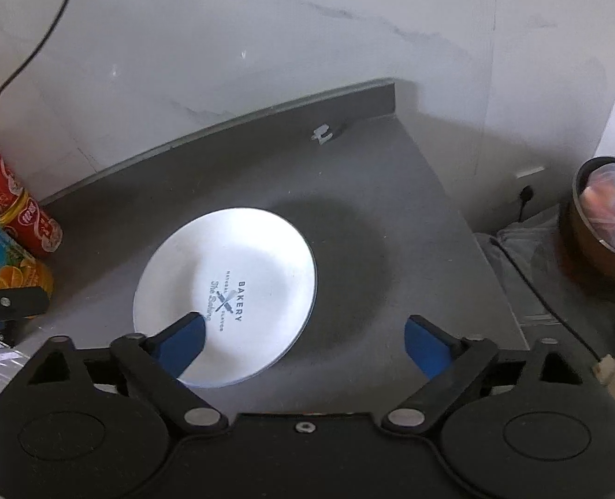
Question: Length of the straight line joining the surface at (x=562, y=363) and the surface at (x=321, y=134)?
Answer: about 0.391m

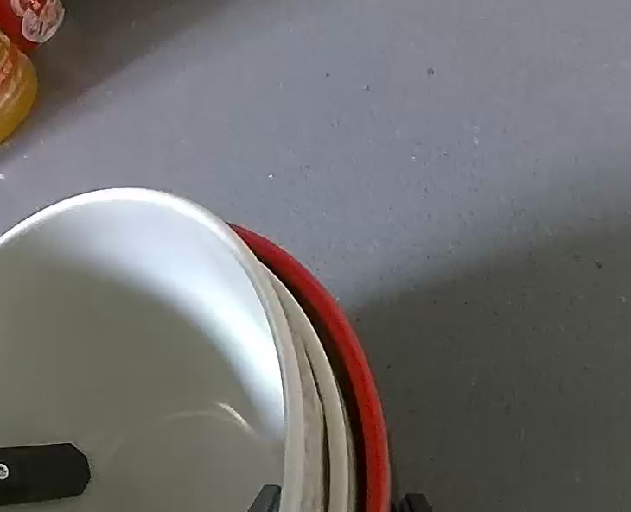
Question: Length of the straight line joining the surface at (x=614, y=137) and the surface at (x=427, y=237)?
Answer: about 0.089m

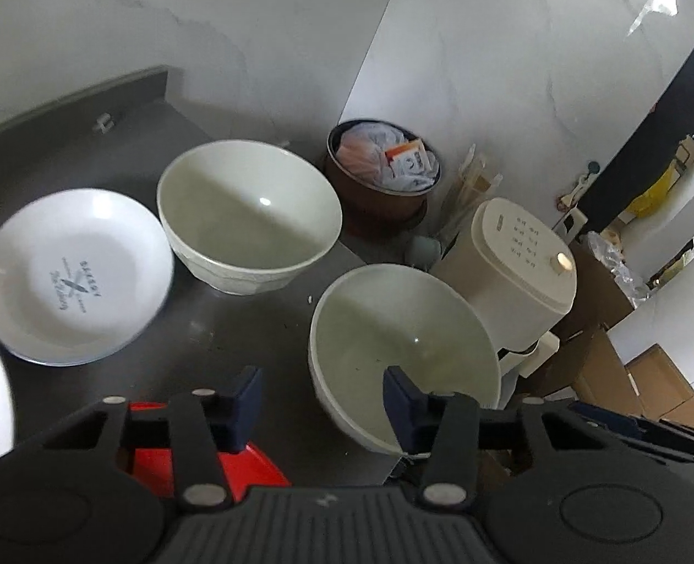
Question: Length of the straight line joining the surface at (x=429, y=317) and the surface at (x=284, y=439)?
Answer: about 0.156m

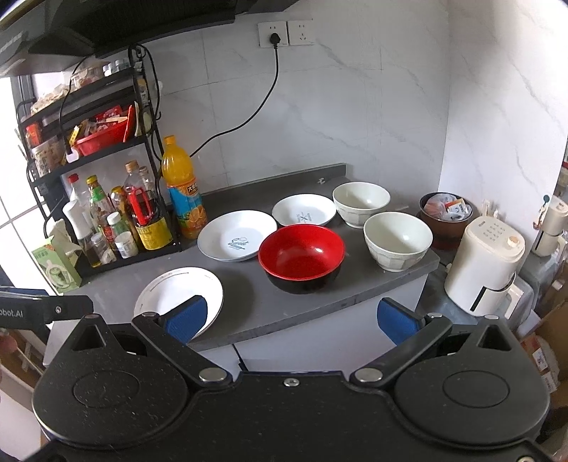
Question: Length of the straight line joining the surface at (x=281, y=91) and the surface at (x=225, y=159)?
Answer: about 0.274m

